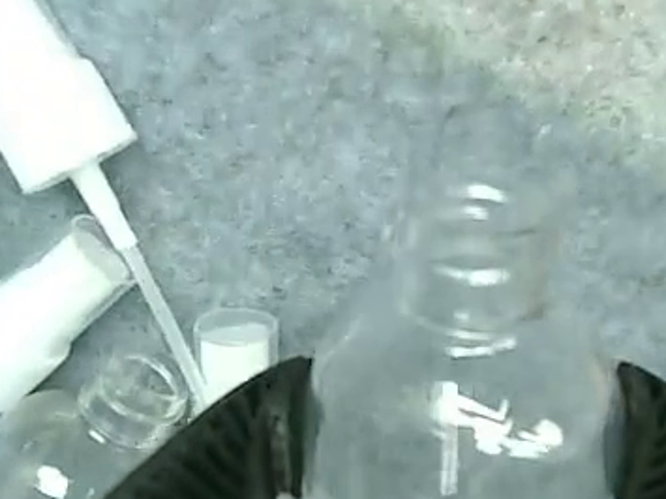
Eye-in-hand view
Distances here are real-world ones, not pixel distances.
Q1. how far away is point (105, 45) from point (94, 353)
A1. 6.9 cm

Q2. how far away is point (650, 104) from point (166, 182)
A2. 10.0 cm

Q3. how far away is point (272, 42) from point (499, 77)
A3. 4.5 cm

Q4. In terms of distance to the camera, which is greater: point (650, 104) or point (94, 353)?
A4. Point (94, 353)

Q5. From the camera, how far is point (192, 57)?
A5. 16.9 cm

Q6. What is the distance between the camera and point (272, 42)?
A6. 16.7 cm

